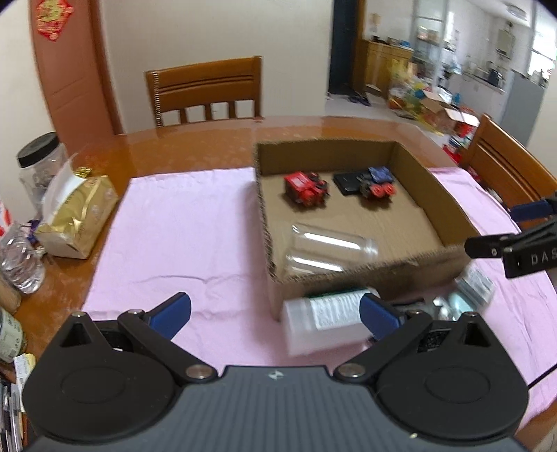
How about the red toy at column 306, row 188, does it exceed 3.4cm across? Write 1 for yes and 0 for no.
1
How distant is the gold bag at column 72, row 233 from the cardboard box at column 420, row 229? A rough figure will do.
About 48cm, straight-line.
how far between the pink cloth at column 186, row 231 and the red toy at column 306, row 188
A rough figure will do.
~17cm
